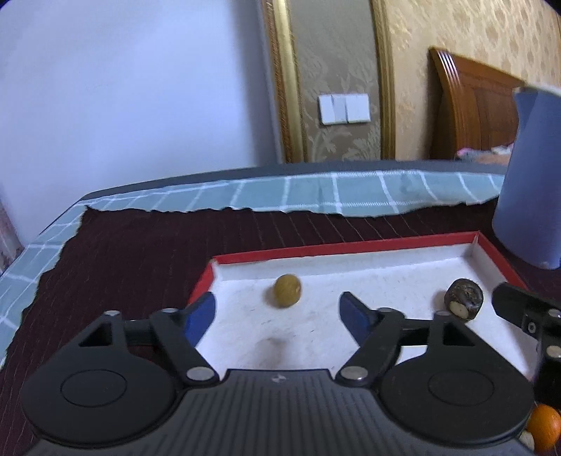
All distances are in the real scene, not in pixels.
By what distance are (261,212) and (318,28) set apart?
0.633 metres

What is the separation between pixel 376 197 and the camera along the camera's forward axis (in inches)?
16.57

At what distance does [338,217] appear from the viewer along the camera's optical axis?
14.58 inches

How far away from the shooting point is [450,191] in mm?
408

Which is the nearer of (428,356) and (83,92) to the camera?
(428,356)

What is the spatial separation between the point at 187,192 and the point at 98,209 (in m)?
0.253

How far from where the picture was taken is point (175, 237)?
1.231 ft

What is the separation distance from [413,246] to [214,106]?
0.741 meters

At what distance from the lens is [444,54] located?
2.222 ft

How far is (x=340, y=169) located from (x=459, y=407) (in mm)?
521

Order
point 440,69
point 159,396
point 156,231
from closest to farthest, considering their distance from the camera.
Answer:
1. point 159,396
2. point 156,231
3. point 440,69

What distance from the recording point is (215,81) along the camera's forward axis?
716mm

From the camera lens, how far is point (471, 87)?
2.377ft

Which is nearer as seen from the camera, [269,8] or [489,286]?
[489,286]

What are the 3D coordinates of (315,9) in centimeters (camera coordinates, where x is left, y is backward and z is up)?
(-11.3, -57.1, 67.1)

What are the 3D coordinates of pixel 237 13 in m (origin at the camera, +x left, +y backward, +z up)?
(0.127, -0.602, 0.689)

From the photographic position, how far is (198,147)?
81.8 centimetres

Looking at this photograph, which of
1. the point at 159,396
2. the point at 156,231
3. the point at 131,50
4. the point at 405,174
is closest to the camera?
the point at 159,396

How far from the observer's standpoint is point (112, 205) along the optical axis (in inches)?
21.63

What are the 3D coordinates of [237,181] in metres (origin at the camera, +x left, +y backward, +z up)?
(0.084, -0.532, 0.107)

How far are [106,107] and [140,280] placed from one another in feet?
2.379

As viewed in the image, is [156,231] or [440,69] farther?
[440,69]

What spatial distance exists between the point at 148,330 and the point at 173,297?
0.671ft
